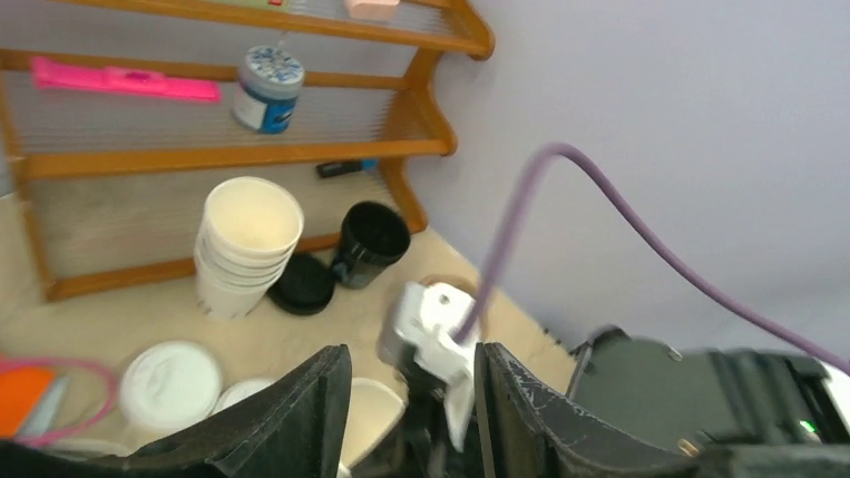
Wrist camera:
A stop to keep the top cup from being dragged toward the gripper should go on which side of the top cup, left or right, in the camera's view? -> right
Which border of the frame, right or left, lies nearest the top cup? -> left
